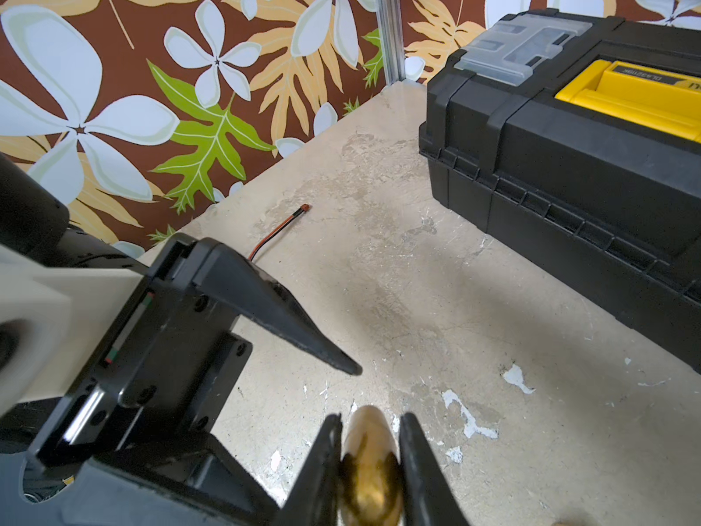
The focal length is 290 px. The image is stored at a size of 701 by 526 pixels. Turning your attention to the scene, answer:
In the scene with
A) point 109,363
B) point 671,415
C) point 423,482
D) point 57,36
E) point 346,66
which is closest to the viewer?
point 423,482

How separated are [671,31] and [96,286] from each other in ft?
1.56

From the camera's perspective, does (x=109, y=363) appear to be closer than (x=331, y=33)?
Yes

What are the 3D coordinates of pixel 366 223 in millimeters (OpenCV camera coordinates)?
(28, -60, 479)

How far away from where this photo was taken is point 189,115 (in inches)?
21.34

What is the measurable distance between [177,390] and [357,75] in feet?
2.38

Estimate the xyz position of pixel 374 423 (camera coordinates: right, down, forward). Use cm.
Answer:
(0.9, 5.1, 9.9)

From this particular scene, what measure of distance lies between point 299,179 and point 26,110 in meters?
0.38

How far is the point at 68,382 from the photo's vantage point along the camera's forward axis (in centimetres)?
12.4

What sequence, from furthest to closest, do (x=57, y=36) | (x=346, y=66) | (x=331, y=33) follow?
(x=346, y=66) > (x=331, y=33) > (x=57, y=36)

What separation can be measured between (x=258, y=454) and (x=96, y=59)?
21.43 inches

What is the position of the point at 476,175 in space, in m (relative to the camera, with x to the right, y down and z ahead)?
(0.145, -0.094, 0.329)

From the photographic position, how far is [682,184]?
0.19m

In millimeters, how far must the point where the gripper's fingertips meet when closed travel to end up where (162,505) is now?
82

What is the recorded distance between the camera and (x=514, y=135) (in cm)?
27.4

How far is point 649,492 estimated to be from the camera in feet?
0.77

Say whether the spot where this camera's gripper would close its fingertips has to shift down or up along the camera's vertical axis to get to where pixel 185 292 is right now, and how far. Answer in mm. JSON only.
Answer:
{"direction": "up", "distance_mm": 38}

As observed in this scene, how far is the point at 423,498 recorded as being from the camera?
62mm

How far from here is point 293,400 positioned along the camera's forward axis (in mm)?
360

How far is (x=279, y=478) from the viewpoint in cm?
32.0

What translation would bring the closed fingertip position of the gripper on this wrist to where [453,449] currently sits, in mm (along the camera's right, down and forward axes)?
(98, 124, 195)

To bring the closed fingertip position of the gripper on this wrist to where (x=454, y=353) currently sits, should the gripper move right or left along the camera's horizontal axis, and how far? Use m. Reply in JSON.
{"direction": "right", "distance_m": 0.117}

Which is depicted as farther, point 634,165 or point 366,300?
point 366,300

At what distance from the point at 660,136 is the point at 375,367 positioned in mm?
321

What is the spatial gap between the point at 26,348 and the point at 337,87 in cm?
72.0

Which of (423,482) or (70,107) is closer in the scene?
(423,482)

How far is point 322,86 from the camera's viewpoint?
0.66 m
